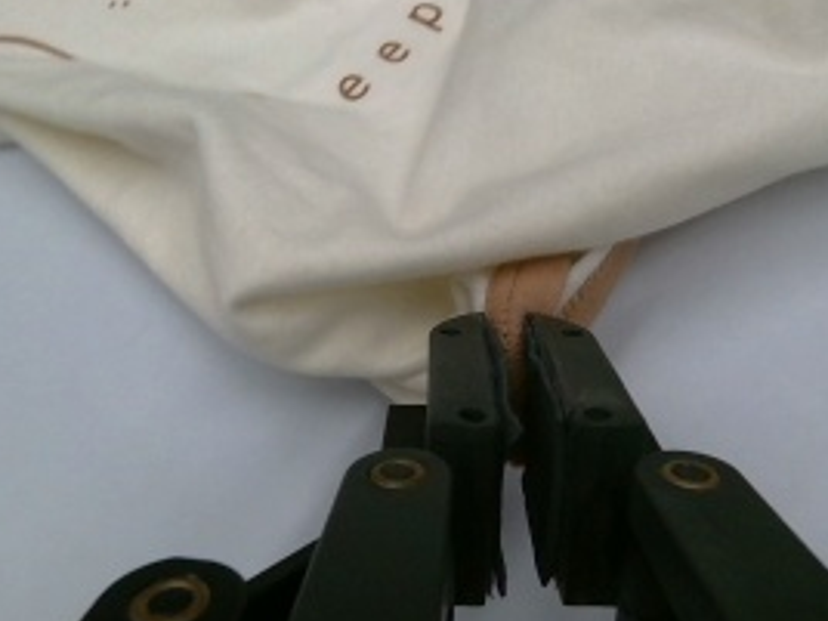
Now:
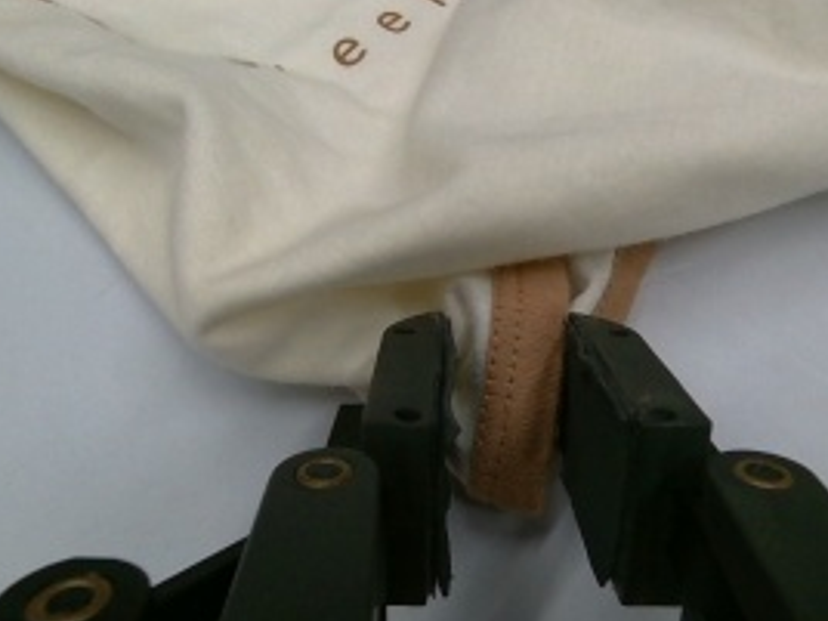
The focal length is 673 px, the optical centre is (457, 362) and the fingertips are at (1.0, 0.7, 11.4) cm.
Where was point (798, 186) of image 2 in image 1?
[795, 168]
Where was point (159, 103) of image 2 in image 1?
[175, 123]
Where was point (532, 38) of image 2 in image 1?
[538, 64]
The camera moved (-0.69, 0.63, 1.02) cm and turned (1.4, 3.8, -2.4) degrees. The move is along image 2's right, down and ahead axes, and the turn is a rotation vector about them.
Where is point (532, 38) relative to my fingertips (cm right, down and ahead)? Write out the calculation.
Match in image 1: (538, 64)
Lens distortion: small
Corrected for the turn = (538, 64) rotated by (-1.4, -3.8, 2.4) degrees = (504, 88)
Parallax in y = 88 - 38 = 50 px
Pixels from centre = 88 - 362 = -274 px
Depth = (focal length · move down - pixels from centre · move ahead) / parallax = (673 · 0.63 - (-274) · 1.02) / 50 = (423.99 - (-279.48)) / 50 = 703.47 / 50 = 14.1 cm
Right of the camera = (x - centre x) · depth / focal length = (532 - 457) · 14.1 / 673 = 1.6 cm
Down from the camera = (y - centre y) · depth / focal length = (38 - 362) · 14.1 / 673 = -6.8 cm
From the fingertips = (right, down, depth) - fingertips = (1.6, -6.8, 14.1) - (1.0, 0.7, 11.4) = (0.6, -7.5, 2.7) cm
Between the fingers? no
